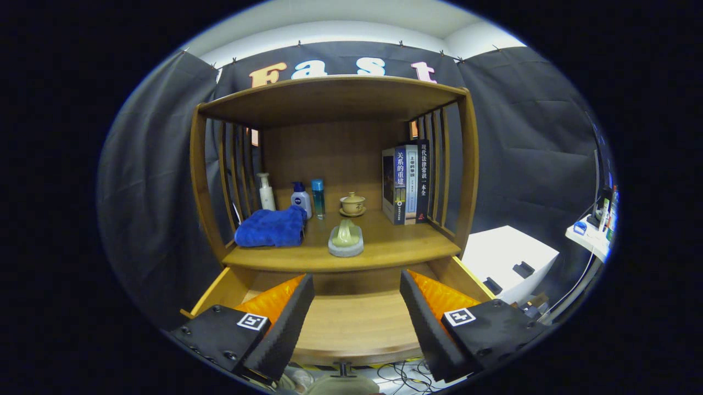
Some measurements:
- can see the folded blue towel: Yes
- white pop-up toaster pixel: No white pop-up toaster in view
